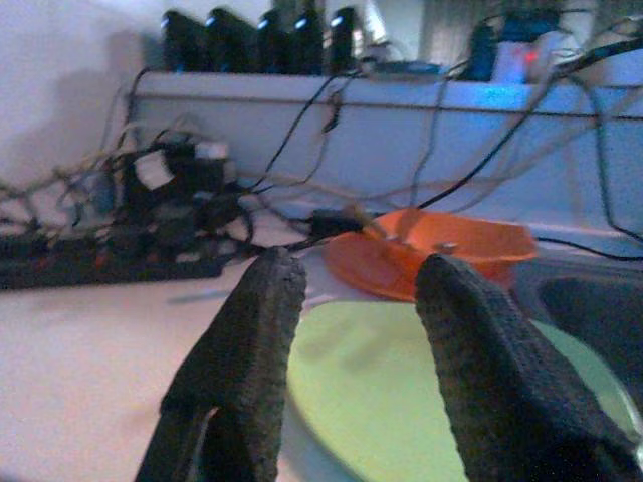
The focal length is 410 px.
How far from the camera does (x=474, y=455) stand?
6.8cm

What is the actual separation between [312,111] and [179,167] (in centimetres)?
22.0

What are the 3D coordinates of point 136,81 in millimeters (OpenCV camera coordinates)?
(-316, -270, 675)

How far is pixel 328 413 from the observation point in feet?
0.827

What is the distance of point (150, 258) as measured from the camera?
1.431 ft

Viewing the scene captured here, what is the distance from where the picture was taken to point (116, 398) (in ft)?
0.891

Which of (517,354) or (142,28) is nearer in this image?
(517,354)

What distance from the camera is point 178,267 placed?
44.3cm

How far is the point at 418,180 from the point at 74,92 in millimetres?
533

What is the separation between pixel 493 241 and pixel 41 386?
46.5 centimetres

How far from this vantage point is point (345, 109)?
619mm

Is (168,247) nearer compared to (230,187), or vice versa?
(168,247)

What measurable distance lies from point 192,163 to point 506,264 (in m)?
0.449

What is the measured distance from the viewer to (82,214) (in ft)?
2.022

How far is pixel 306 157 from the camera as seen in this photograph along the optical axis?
655 millimetres

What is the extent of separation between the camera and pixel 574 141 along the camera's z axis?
552 mm

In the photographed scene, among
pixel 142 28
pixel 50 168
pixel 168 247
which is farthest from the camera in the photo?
pixel 142 28

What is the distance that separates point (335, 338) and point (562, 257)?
410 mm

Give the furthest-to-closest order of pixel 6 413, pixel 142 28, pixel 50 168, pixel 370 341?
pixel 142 28
pixel 50 168
pixel 370 341
pixel 6 413

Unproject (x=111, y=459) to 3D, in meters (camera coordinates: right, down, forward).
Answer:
(-0.121, 0.123, 0.227)

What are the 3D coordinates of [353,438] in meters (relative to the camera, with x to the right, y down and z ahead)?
(0.017, 0.114, 0.234)

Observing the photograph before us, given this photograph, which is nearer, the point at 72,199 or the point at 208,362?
the point at 208,362
